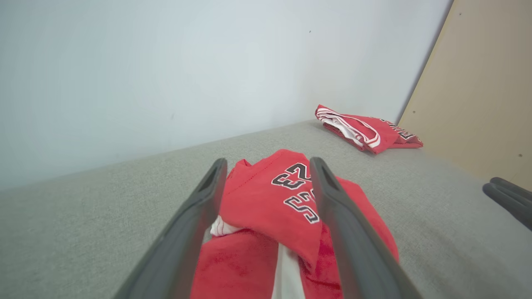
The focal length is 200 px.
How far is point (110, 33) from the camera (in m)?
0.327
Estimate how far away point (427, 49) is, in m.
0.917
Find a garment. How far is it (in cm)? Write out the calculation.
Pixel: (370, 133)
Opposite edges: (323, 123), (421, 146)
Apparent size = sqrt((421 - 323)^2 + (146 - 123)^2) = 101 px
True size ≈ 22.9 cm
Distance = focal length * true size / apparent size = 200 * 22.9 / 101 = 45.3 cm
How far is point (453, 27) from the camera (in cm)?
76.8
